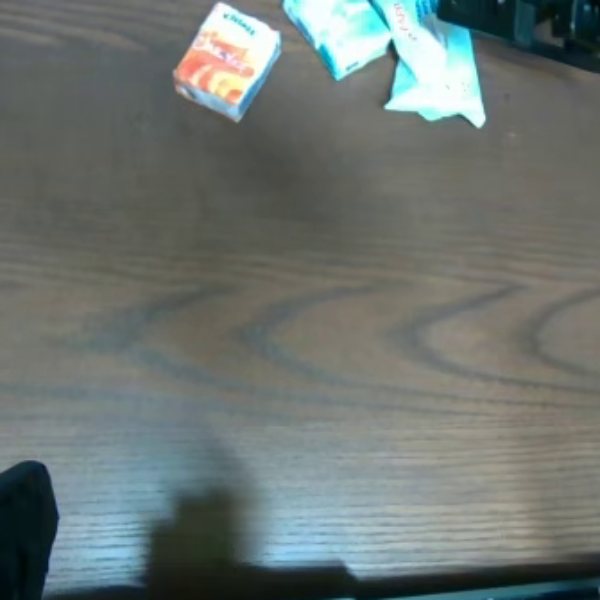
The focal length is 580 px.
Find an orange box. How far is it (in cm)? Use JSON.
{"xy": [237, 47], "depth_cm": 42.1}
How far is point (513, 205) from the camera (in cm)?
46.6
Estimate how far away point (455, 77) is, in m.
0.448
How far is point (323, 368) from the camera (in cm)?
41.2
